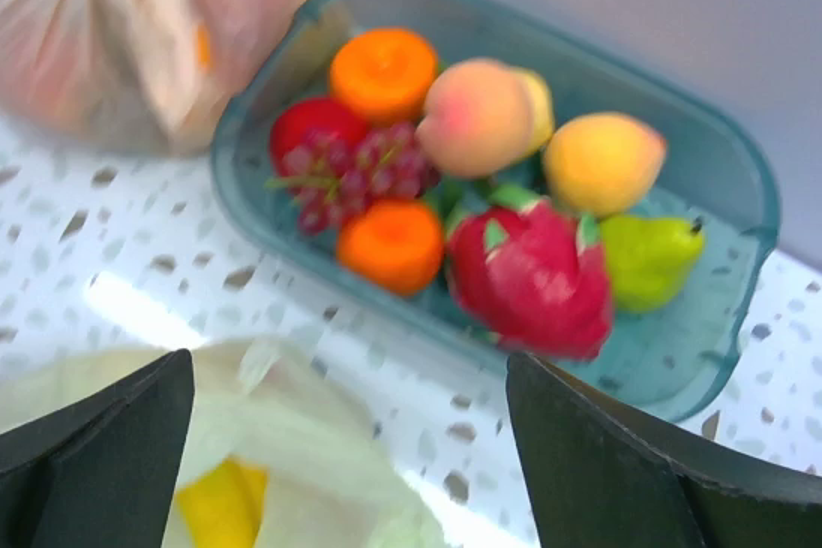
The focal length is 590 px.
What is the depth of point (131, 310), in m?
0.435
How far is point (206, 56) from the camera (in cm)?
28.8
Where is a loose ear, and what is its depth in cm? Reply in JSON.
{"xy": [255, 367], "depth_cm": 29.2}
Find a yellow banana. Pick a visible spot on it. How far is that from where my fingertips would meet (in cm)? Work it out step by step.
Where the fingertips would meet: pixel (348, 364), depth: about 14.9 cm
Yellow banana: pixel (212, 524), depth: about 31.6 cm
Forward = object depth - fingertip depth = 31.6 - 14.9 = 16.7 cm
Right of the fingertips: about -7.5 cm
Down from the fingertips: about 10.7 cm
Straight-line distance = sqrt(forward^2 + right^2 + down^2) = sqrt(16.7^2 + (-7.5)^2 + 10.7^2) = 21.2 cm
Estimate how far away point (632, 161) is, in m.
0.408
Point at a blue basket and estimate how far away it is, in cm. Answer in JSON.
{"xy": [747, 180], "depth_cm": 40.7}
